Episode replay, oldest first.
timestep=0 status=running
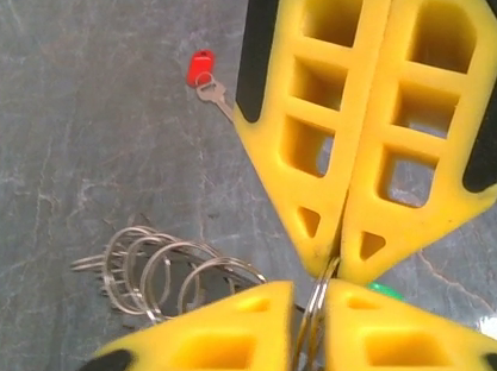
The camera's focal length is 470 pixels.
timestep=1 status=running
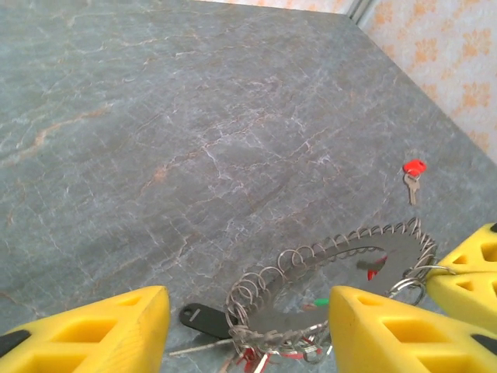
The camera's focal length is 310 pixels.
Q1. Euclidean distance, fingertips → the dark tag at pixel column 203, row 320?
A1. 6.1 inches

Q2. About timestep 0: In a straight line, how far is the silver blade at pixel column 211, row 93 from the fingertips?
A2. 13.7 inches

